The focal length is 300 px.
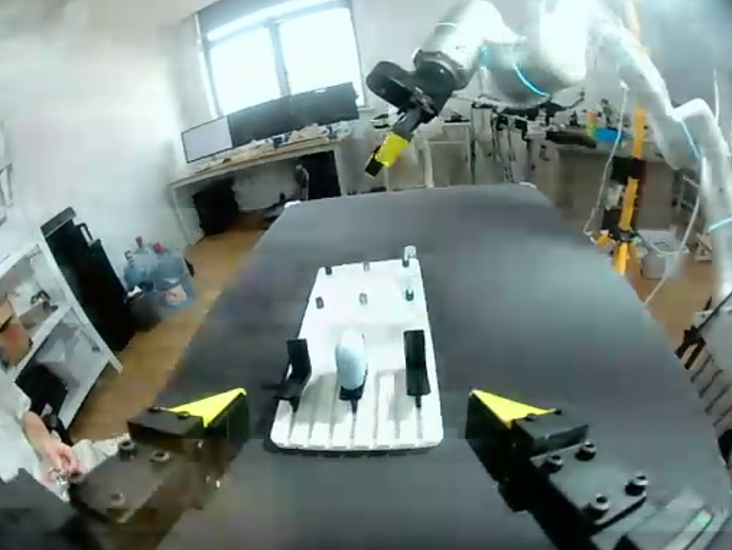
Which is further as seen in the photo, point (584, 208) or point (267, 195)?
point (267, 195)

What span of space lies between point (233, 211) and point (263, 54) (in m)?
1.706

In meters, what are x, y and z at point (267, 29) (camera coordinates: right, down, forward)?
(-0.928, -2.418, 2.134)

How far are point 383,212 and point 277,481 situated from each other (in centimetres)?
56.2

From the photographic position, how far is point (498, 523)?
15.4 cm

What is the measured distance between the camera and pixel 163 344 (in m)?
1.533

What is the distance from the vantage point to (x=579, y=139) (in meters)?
1.231

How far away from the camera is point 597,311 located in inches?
12.33

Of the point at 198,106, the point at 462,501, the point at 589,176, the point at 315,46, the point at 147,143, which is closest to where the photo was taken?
the point at 462,501

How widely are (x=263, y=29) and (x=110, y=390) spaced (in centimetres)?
327.8

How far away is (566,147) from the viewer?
1197mm

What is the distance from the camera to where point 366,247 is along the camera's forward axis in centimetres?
54.0

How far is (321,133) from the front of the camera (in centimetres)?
229.2

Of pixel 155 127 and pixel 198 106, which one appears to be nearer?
pixel 155 127

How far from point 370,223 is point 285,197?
2489 mm

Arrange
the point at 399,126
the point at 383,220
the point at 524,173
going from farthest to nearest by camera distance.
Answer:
the point at 524,173 → the point at 383,220 → the point at 399,126

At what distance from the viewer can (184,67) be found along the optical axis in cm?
221.8

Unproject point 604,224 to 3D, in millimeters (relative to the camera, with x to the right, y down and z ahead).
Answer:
(1411, -309, 1373)

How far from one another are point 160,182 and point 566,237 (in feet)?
9.796

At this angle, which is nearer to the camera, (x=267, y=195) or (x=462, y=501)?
(x=462, y=501)

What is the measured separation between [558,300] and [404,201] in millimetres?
446

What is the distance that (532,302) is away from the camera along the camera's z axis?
0.353 meters

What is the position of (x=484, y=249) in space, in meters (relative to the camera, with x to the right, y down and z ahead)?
(0.196, -0.044, 0.476)
